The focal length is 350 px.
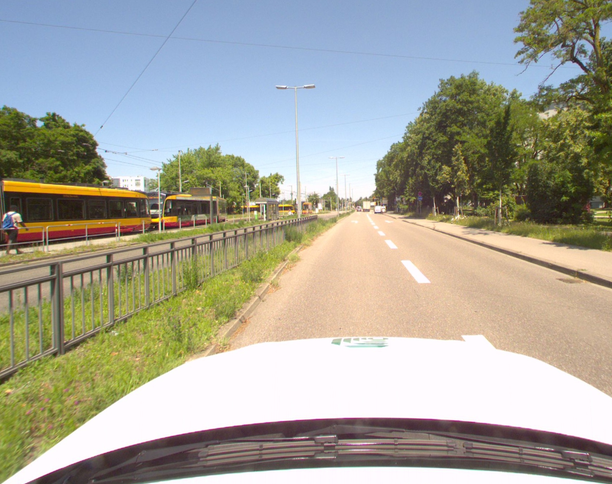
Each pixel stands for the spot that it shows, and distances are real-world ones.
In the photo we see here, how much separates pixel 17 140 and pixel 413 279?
59.2 meters

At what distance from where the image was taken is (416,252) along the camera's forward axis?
11289 millimetres

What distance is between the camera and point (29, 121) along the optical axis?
49.0m

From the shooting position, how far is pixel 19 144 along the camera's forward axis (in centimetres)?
4609

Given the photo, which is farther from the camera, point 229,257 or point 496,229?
point 496,229

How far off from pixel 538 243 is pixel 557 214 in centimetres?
1099

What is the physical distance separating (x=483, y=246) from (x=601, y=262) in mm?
5036

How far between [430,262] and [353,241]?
246 inches

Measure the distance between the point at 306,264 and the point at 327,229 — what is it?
13.8 meters

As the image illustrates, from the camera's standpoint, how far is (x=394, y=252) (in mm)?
11358

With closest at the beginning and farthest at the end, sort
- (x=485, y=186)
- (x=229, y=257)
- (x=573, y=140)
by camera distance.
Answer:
(x=229, y=257), (x=573, y=140), (x=485, y=186)

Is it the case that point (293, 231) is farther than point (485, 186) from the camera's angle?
No

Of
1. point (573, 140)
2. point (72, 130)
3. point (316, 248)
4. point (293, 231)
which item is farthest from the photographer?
point (72, 130)

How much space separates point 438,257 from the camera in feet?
33.1

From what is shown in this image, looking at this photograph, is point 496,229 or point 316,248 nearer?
point 316,248

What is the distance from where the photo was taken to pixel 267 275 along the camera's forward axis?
24.9 feet

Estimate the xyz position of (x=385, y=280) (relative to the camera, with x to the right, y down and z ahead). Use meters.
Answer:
(1.72, 0.79, 7.34)

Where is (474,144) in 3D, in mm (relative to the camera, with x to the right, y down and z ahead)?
(16919, -9549, 32187)

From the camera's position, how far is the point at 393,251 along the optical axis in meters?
11.7

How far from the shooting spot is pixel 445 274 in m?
7.58

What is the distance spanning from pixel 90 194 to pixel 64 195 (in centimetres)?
195

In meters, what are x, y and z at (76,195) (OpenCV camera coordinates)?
(-13.83, -2.92, 23.64)

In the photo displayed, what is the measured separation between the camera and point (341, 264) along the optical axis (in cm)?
938
